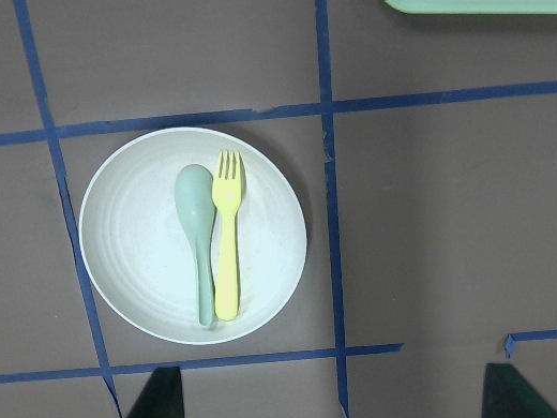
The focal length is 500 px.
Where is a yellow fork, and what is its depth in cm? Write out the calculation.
Position in the image: (226, 193)
Opposite edges: (223, 319), (228, 151)
Span in pixels = √((228 - 223)² + (319 - 151)²) = 168 px
True span ≈ 15.4 cm
Depth = focal length · true span / span in pixels = 500 · 15.4 / 168 = 45.8 cm
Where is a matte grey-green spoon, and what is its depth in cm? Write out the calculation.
Position in the image: (195, 206)
Opposite edges: (190, 165), (210, 324)
Span in pixels = √((210 - 190)² + (324 - 165)²) = 160 px
True span ≈ 14.7 cm
Depth = focal length · true span / span in pixels = 500 · 14.7 / 160 = 45.9 cm
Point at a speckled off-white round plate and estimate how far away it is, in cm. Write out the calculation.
Position in the image: (133, 241)
Opposite edges: (79, 235), (305, 235)
Span in pixels = 305 - 79 = 226 px
True span ≈ 19.7 cm
Depth = focal length · true span / span in pixels = 500 · 19.7 / 226 = 43.6 cm
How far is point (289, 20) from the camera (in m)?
0.404
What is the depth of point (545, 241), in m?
0.468
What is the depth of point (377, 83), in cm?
42.0
